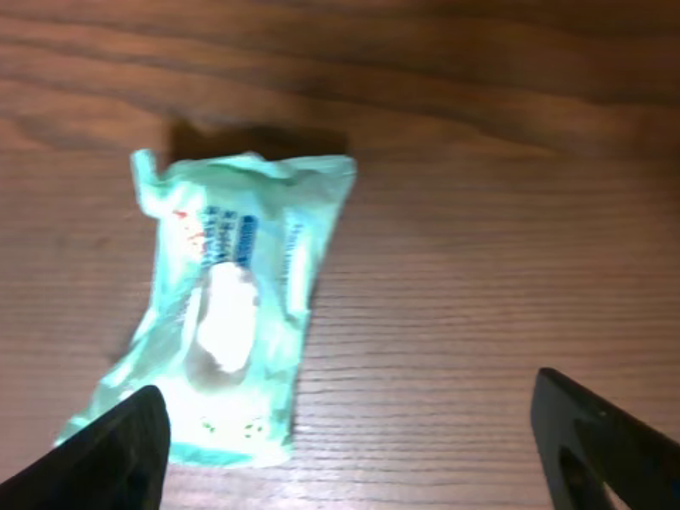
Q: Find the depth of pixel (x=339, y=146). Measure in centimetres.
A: approx. 18.0 cm
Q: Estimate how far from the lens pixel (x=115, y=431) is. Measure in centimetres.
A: approx. 7.5 cm
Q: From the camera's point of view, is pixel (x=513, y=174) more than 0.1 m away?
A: yes
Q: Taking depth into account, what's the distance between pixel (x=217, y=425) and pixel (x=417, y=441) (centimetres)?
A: approx. 8.7 cm
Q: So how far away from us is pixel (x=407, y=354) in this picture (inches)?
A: approx. 7.5 in
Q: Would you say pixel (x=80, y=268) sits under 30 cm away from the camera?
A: yes
